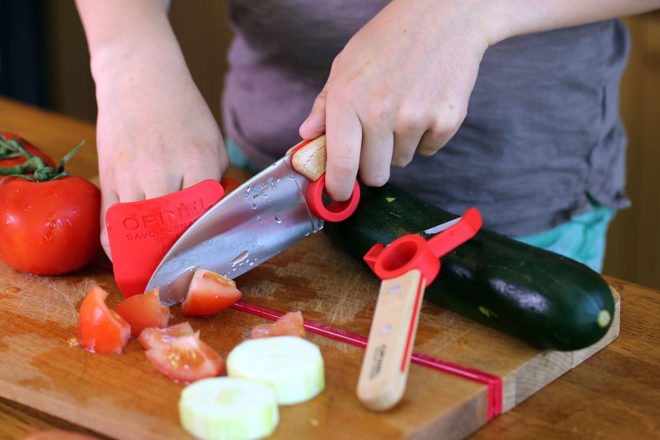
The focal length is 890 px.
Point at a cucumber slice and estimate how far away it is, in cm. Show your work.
Position in the image: (280, 366)
Edge pixels: (230, 353), (325, 378)
Apparent size = sqrt((325 - 230)**2 + (378 - 353)**2) = 98 px
Physical size ~ 4.5 cm
Distance = focal length * physical size / apparent size = 890 * 4.5 / 98 = 40.9 cm
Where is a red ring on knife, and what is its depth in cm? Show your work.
Position in the image: (334, 206)
Edge pixels: (307, 196), (356, 207)
Apparent size = sqrt((356 - 307)**2 + (207 - 196)**2) = 50 px
Physical size ~ 2.9 cm
Distance = focal length * physical size / apparent size = 890 * 2.9 / 50 = 51.6 cm
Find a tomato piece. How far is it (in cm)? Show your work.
Position in the image: (186, 358)
Edge pixels: (145, 351), (224, 365)
Apparent size = sqrt((224 - 145)**2 + (365 - 351)**2) = 80 px
Physical size ~ 3.8 cm
Distance = focal length * physical size / apparent size = 890 * 3.8 / 80 = 42.3 cm
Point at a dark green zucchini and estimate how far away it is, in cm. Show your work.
Position in the image: (490, 274)
Edge pixels: (325, 223), (606, 328)
Apparent size = sqrt((606 - 325)**2 + (328 - 223)**2) = 300 px
Physical size ~ 15.1 cm
Distance = focal length * physical size / apparent size = 890 * 15.1 / 300 = 44.8 cm
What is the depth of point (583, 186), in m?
0.614
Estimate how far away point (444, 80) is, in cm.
46.5
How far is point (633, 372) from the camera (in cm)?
44.3
